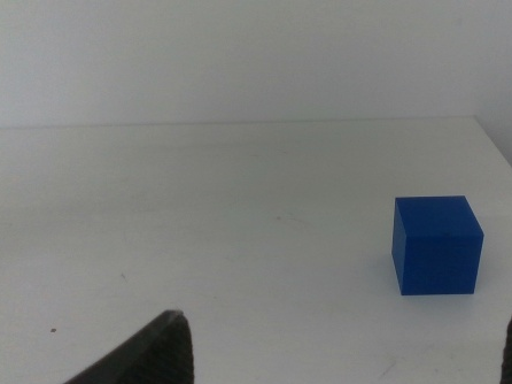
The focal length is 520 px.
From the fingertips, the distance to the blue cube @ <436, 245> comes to 234 mm.
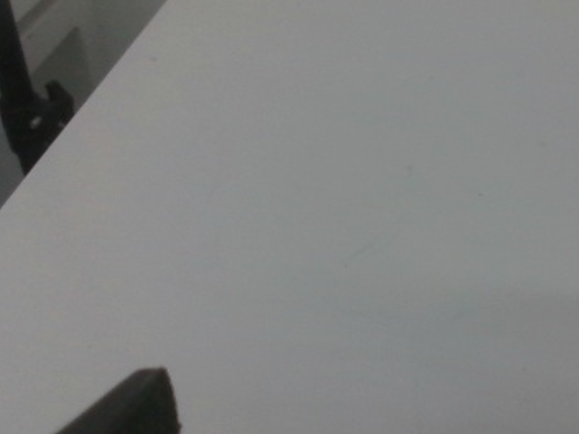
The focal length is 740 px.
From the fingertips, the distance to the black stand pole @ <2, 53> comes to 409 mm.
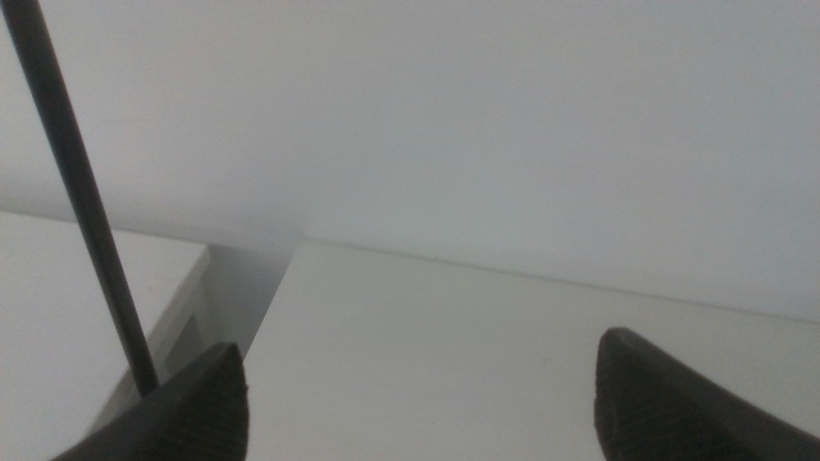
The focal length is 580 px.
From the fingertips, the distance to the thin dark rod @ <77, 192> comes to 344 mm.
